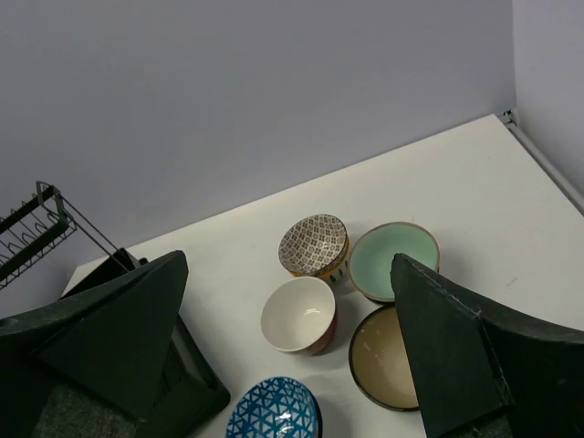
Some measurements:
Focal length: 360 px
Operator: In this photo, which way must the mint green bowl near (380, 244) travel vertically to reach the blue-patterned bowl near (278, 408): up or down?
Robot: down
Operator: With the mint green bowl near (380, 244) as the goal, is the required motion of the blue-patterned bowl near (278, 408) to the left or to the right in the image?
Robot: right
